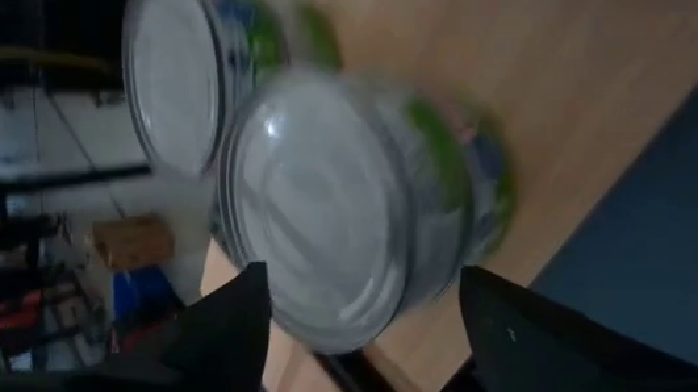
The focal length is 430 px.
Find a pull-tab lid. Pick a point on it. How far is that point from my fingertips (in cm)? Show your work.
Where the fingertips would meet: at (373, 288), depth ≈ 11.0 cm
Pull-tab lid: at (312, 191), depth ≈ 12.7 cm
Ahead = object depth − fingertip depth = 12.7 − 11.0 = 1.7 cm
Right of the fingertips ≈ -1.7 cm
Down from the fingertips ≈ -2.6 cm
Total distance = √(ahead² + right² + down²) = √(1.7² + (-1.7)² + (-2.6)²) = 3.5 cm
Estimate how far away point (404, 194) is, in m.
0.111
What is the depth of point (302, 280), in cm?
13.9
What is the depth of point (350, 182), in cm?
11.6
